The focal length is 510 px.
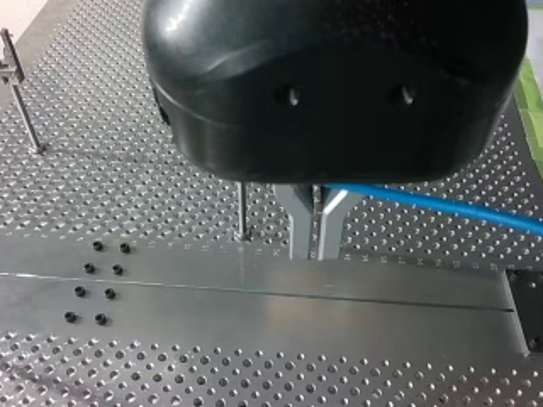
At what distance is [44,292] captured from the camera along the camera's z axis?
532mm

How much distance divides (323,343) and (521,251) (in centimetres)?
26.2

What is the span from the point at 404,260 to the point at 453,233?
0.252 ft

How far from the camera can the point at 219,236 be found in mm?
591

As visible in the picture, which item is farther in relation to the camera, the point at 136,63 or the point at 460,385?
the point at 136,63

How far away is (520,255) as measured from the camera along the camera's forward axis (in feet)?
1.912

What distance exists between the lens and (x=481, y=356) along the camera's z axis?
1.622ft

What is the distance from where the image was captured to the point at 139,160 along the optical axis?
26.62 inches

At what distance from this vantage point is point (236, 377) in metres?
0.473

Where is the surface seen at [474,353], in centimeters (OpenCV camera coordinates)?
(19.6, 14.5, 49.7)

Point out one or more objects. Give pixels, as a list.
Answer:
- blue cable (470,211)

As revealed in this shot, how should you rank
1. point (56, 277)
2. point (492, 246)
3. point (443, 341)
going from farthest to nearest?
point (492, 246) → point (56, 277) → point (443, 341)

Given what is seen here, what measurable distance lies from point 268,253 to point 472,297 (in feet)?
0.726

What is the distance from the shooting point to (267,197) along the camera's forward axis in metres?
0.637

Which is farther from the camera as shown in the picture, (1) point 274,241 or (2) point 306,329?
(1) point 274,241

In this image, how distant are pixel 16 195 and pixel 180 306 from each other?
26.2 cm

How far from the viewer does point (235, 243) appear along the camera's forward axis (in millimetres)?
585

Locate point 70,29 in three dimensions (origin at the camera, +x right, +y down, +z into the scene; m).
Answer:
(-0.345, -0.298, 0.899)
